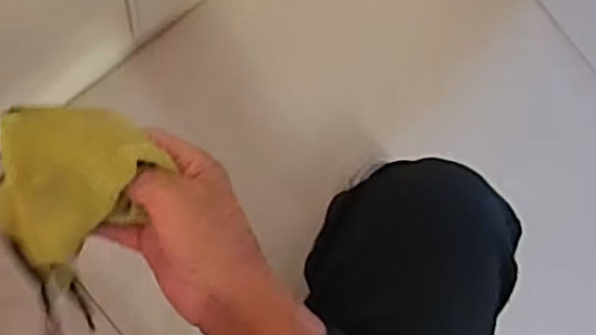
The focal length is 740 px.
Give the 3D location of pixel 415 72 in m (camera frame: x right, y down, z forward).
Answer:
(0.171, -0.136, 1.117)

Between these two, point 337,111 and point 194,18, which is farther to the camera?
point 337,111

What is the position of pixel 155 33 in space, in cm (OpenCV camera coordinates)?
(-18.2, -16.8, 95.3)

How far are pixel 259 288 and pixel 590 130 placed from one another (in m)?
0.878

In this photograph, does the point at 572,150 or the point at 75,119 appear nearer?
the point at 75,119

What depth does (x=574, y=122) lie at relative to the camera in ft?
3.799

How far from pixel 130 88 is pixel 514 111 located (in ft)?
1.896

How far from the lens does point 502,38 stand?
3.641 ft

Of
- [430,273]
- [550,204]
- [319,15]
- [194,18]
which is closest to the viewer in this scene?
[430,273]

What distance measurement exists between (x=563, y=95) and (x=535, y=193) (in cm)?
19.6

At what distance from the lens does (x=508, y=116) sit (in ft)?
3.830

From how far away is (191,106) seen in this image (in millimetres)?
1005

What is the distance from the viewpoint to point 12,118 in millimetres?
442

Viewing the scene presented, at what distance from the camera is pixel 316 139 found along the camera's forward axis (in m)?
1.143

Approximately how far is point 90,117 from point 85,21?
0.297 meters

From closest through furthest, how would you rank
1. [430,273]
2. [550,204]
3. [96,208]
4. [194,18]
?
[96,208]
[430,273]
[194,18]
[550,204]

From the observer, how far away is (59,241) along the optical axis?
1.396ft

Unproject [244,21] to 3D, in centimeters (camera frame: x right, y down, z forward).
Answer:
(-7.7, -20.5, 107.6)

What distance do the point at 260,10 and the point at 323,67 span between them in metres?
0.123

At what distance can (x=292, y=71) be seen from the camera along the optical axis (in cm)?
111.5

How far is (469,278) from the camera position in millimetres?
511

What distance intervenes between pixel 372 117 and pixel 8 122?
0.754 meters

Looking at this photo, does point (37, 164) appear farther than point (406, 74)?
No
